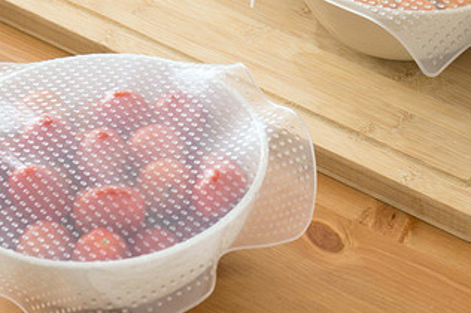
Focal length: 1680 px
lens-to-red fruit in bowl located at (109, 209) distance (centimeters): 99.2
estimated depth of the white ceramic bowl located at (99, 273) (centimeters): 95.8
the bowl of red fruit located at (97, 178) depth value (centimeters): 101.4
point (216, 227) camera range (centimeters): 98.2
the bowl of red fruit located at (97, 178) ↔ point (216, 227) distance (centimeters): 8.4
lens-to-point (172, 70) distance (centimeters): 109.4
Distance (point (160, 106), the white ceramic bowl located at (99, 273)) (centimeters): 14.3
